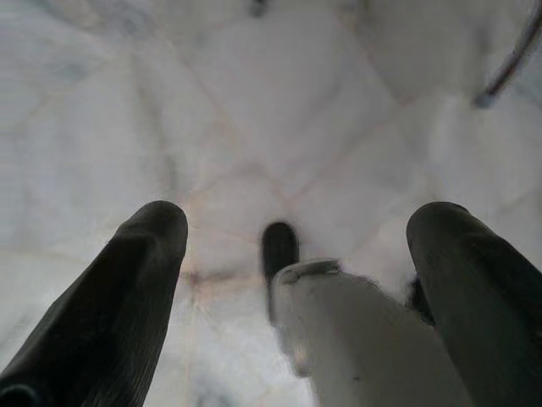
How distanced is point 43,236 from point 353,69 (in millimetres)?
632

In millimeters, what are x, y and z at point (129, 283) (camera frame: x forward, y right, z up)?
(64, -27, -15)

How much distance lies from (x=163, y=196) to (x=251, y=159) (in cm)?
16.9

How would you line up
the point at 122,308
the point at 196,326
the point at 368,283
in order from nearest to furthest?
the point at 122,308 < the point at 368,283 < the point at 196,326

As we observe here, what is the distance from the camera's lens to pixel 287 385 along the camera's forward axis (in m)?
0.609

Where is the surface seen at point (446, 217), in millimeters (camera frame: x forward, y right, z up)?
(90, 45, -4)

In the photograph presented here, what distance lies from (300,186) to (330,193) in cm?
5.6

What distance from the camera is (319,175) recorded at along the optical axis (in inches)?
24.40

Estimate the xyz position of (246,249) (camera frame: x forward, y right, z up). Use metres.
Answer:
(0.614, -0.048, -0.081)

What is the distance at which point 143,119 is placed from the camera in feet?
2.013

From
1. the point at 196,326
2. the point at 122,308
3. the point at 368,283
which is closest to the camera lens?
the point at 122,308

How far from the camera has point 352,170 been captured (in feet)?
2.041

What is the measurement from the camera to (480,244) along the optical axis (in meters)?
0.075

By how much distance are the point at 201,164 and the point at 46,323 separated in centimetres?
57.0

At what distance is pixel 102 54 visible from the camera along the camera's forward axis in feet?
2.012

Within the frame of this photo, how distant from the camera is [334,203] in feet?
2.035

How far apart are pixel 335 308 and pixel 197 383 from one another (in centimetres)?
51.2

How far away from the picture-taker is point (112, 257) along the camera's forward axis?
7.0 centimetres

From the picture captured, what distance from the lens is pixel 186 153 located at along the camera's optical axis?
2.016 ft

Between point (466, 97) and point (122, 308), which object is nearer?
point (122, 308)

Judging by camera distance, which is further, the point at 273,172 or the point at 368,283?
the point at 273,172

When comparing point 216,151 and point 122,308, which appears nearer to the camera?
point 122,308

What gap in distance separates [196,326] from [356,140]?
1.428 ft
